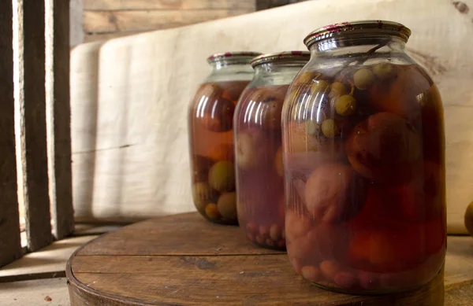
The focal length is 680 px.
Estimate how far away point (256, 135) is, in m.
0.73
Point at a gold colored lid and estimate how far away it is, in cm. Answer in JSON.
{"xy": [358, 31], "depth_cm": 60.7}
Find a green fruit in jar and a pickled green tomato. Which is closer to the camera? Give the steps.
Green fruit in jar: at (249, 149), depth ≈ 74.1 cm
Pickled green tomato: at (222, 176), depth ≈ 83.6 cm
Comparison: 74.1 < 83.6
Closer to the camera: green fruit in jar
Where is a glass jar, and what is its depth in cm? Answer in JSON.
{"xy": [365, 162], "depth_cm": 59.3}
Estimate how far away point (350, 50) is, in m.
0.62
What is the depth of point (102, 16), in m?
1.19
